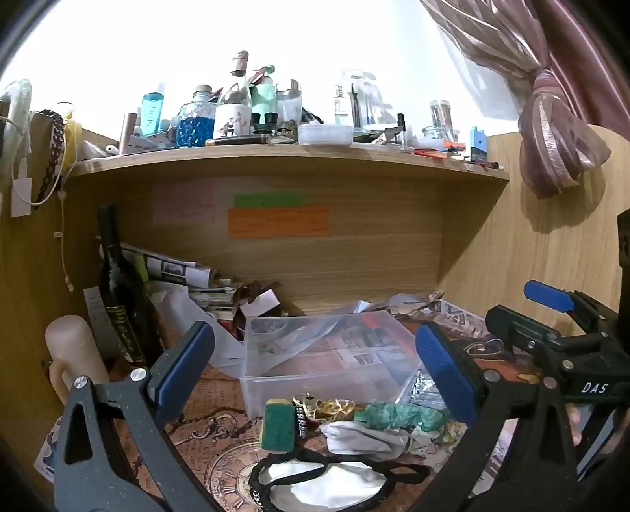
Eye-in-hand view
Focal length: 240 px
Comparing how far point (356, 379) and point (365, 292) are from the camera, the nearer is point (356, 379).
Comparing point (437, 104) with point (296, 94), the object at greater depth is point (437, 104).
The estimated distance from point (187, 325) to point (437, 104) is 68.9 cm.
